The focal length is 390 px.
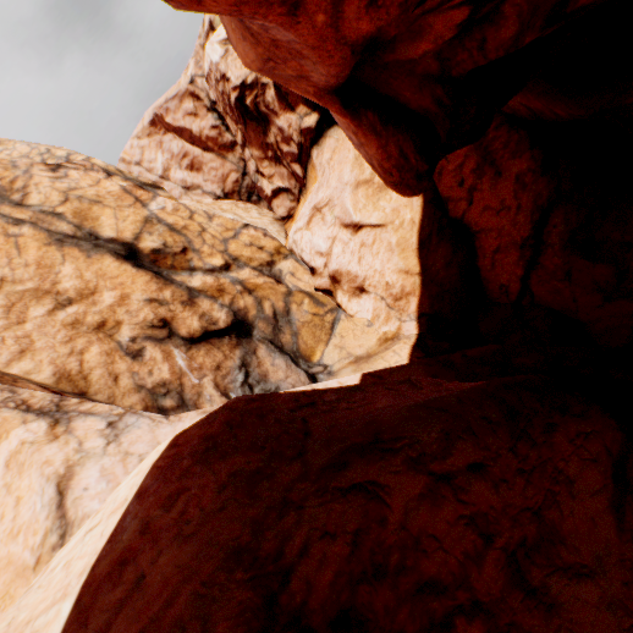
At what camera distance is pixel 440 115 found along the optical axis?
7.06 meters

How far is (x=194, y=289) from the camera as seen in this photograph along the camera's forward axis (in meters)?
16.4

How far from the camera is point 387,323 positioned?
17.0 metres

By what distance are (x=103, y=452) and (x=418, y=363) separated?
658 cm

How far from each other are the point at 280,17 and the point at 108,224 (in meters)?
15.1

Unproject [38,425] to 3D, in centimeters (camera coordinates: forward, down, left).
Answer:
(864, 238, 600)

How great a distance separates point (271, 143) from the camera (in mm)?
21668

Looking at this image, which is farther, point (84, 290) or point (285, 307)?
point (285, 307)

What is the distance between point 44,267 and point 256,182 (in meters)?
13.6

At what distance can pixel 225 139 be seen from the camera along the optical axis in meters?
30.6

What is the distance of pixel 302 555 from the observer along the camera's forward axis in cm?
145

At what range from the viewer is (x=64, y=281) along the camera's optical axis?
46.5ft

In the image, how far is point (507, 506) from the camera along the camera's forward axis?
178 cm

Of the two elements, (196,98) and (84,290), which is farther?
(196,98)

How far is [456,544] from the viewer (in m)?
1.67

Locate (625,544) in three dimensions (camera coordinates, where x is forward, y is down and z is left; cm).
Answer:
(199, 121, -164)

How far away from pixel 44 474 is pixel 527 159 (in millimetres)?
15681

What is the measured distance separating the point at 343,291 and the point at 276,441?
1656cm

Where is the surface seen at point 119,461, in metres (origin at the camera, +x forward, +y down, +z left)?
(7.92, 2.91, 3.94)

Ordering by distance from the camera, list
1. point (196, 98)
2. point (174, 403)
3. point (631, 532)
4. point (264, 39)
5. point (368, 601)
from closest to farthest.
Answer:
point (368, 601)
point (631, 532)
point (264, 39)
point (174, 403)
point (196, 98)

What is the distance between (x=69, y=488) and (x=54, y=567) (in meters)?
6.10

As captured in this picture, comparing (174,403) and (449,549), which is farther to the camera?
(174,403)

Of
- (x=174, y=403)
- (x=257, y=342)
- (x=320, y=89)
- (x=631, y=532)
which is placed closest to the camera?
(x=631, y=532)
